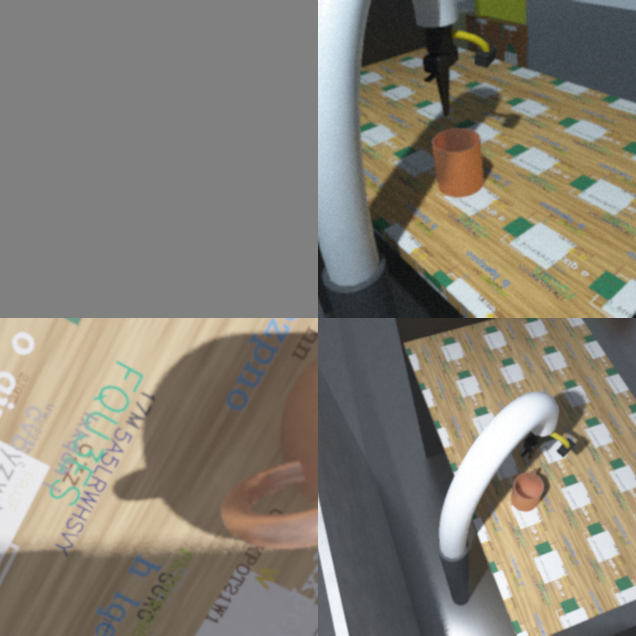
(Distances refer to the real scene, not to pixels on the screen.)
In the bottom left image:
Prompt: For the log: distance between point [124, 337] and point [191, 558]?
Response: About 10.5 centimeters

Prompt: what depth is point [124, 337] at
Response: About 19.3 centimeters

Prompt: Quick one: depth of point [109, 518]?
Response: About 21.1 centimeters

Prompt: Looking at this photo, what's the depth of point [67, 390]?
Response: About 19.8 centimeters

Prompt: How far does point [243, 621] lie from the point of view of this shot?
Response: About 22.3 centimeters

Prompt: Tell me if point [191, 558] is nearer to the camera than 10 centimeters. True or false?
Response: False

